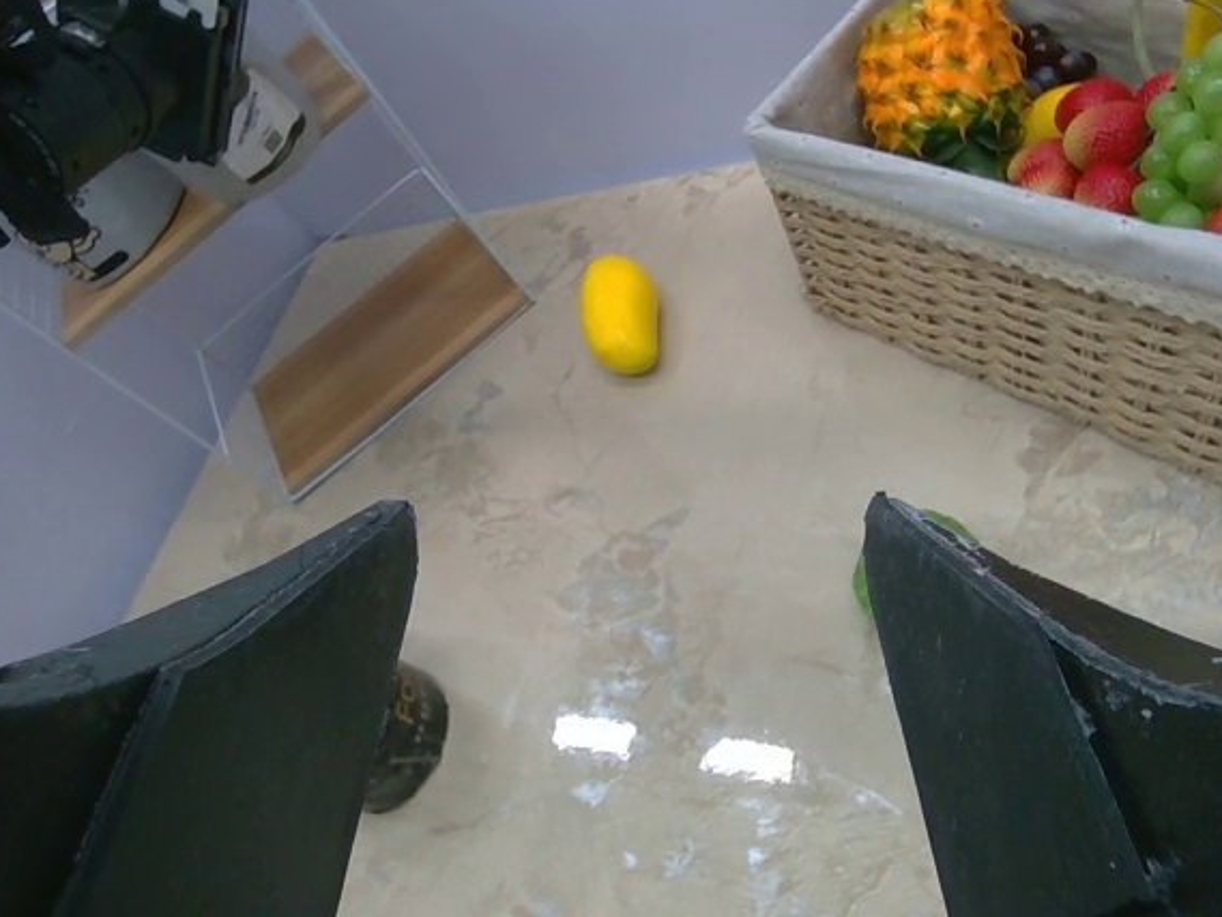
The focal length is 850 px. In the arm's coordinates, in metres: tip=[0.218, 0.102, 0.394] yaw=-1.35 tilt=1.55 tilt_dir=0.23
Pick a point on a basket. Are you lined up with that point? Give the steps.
Basket: at (1057, 338)
Spot straight below the gripper: (955, 877)
Error right in the picture: about 0.122 m
Error up in the picture: about 0.247 m
Picture right, in the arm's axes = (cos(yaw), sin(yaw)) = (cos(-1.35), sin(-1.35)) = (0.219, -0.976)
Picture up, in the arm's axes = (-sin(yaw), cos(yaw)) = (0.976, 0.219)
Move = error right * picture right + error up * picture up = 0.122 * (0.219, -0.976) + 0.247 * (0.976, 0.219) = (0.268, -0.065) m
New position = tip + move = (0.218, 0.102) + (0.268, -0.065) = (0.486, 0.037) m
Distance to move = sqrt(0.268^2 + (-0.065)^2) = 0.276 m
Lined up (within 0.02 m)? 0.276 >= 0.02, so no
